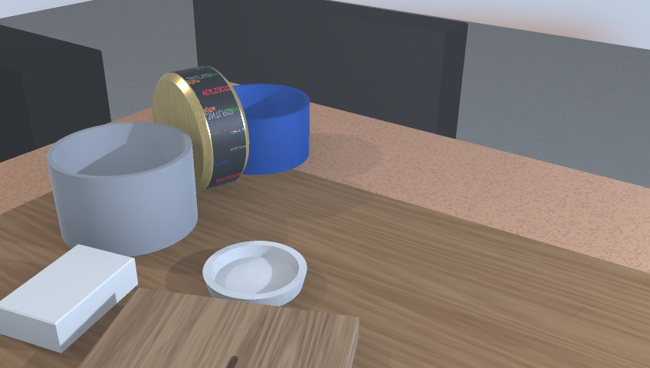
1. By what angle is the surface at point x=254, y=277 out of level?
0°
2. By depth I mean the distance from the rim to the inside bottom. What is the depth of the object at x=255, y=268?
0.007 m
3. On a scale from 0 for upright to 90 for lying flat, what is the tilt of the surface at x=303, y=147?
1°
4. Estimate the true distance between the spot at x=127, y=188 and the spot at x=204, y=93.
0.088 m
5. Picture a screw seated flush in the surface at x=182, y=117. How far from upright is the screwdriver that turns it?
90°
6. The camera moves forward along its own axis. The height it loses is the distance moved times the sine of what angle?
27°
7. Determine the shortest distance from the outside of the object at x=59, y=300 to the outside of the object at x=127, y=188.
0.015 m
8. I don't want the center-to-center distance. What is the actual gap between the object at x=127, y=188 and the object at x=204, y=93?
0.004 m
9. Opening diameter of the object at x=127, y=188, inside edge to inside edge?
0.081 m
